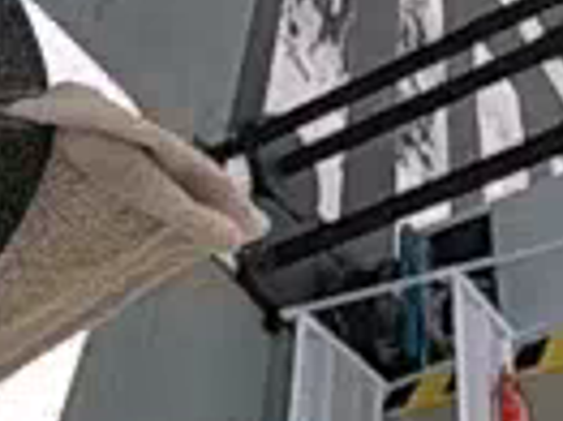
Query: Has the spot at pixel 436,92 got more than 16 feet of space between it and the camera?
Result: No
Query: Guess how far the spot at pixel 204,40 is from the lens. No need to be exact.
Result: 8 feet
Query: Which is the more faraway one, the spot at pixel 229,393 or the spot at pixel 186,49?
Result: The spot at pixel 186,49
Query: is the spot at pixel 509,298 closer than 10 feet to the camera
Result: Yes
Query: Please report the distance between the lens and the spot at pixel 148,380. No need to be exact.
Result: 6 feet
